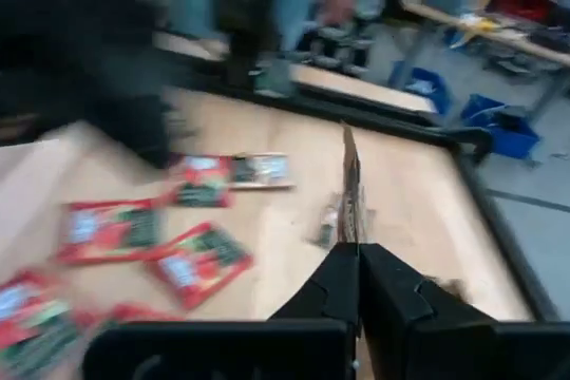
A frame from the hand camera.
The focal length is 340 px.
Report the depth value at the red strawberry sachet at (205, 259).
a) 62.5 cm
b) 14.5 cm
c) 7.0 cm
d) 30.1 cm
d

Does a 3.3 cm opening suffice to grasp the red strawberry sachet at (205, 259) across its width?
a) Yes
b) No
b

